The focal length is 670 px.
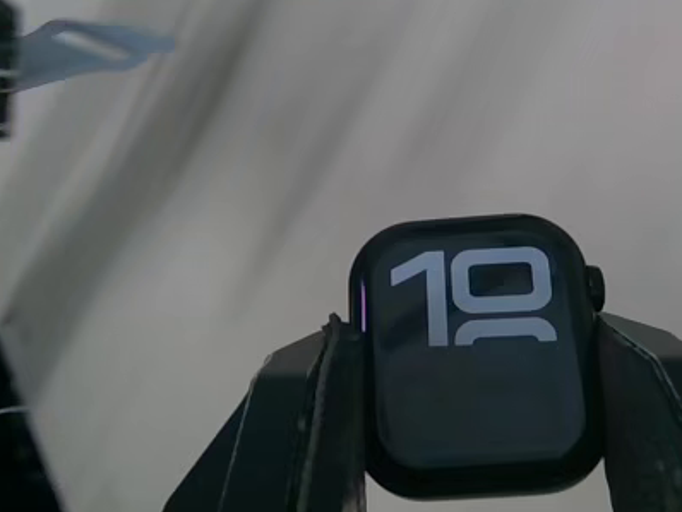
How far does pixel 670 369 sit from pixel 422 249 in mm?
40

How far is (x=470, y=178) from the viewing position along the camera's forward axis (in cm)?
19.4

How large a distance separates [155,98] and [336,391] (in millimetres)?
299

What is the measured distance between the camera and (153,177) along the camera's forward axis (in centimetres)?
32.6

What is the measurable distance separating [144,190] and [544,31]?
0.675ft

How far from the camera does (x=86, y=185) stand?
37.6 cm

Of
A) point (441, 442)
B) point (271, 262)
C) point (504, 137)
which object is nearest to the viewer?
point (441, 442)

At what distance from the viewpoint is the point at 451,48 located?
214 mm

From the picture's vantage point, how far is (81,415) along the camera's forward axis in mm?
311

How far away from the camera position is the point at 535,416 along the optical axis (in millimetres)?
85

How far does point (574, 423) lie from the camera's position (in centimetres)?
8.4

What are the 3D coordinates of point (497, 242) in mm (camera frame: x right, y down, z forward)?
(23, -2, 98)

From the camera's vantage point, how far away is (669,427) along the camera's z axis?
0.214 ft

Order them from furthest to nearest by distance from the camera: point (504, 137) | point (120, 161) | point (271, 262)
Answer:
1. point (120, 161)
2. point (271, 262)
3. point (504, 137)

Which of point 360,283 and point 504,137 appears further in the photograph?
point 504,137

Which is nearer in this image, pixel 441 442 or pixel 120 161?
pixel 441 442

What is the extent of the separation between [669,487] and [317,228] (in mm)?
175

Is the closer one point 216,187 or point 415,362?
point 415,362

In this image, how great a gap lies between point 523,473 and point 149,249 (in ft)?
0.826

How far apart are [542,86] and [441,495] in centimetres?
13.3

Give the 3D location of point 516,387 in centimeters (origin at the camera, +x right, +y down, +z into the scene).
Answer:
(2.3, 1.7, 8.7)

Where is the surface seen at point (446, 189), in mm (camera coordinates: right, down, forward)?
(31, -19, 199)

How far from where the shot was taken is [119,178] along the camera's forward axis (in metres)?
0.350
